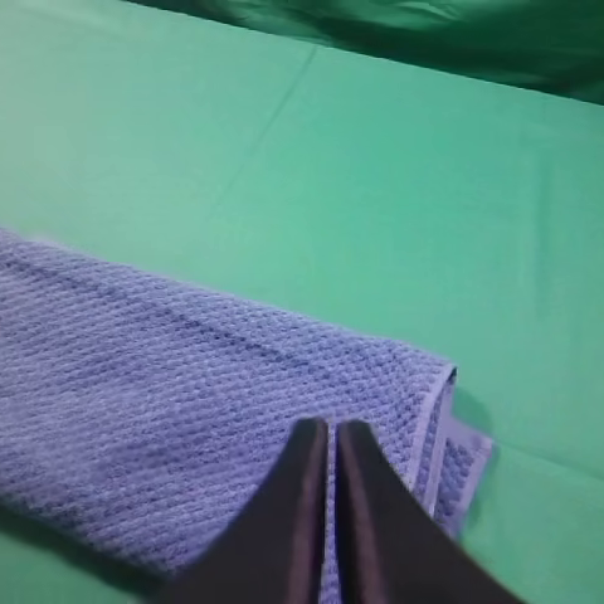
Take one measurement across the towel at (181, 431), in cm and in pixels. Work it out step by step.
Physical span ≈ 18.0 cm
Opposite edges: (143, 566), (221, 293)
Span in pixels = √((221 − 143)² + (566 − 293)²) = 284 px
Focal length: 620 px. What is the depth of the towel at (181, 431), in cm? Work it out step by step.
Depth = focal length × physical span / span in pixels = 620 × 18.0 / 284 = 39.3 cm
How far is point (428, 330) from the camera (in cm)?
46.1
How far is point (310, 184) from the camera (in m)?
0.55
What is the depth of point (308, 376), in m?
0.41
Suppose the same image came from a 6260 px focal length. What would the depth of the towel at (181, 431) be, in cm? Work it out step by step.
Depth = focal length × physical span / span in pixels = 6260 × 18.0 / 284 = 396.8 cm
